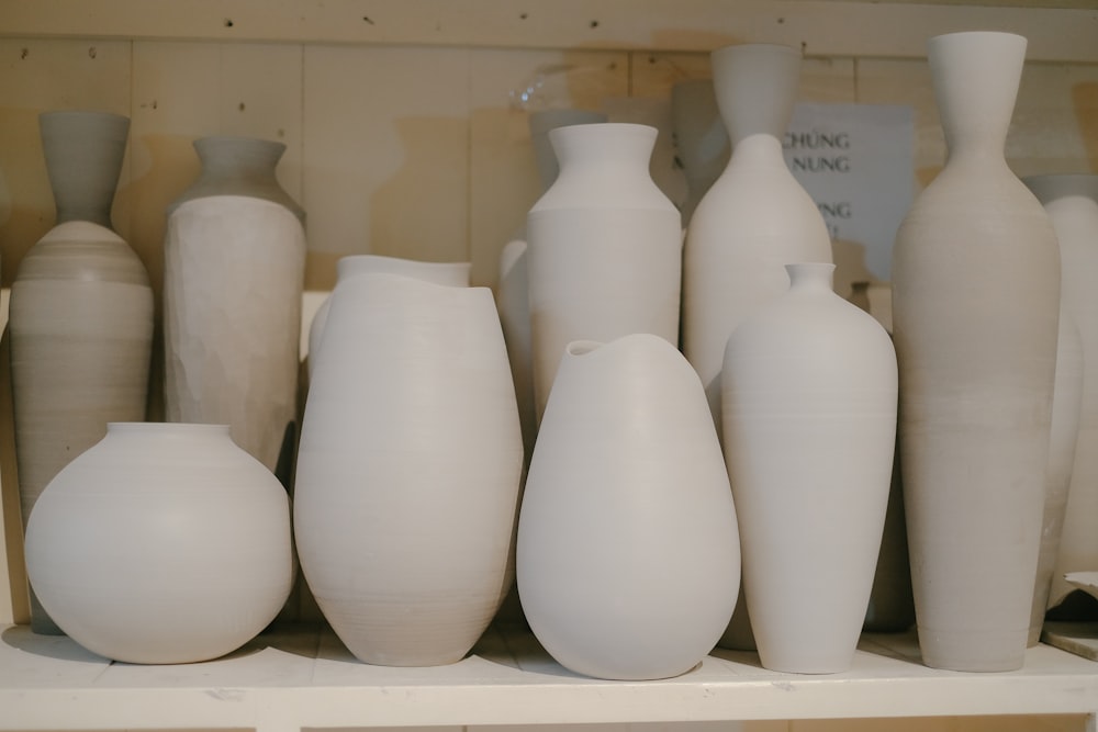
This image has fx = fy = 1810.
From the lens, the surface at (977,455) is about 1.2 metres away.
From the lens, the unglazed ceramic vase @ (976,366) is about 1.2 metres away.
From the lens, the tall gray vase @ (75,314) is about 1.3 metres away.
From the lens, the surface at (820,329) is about 1.2 metres away.
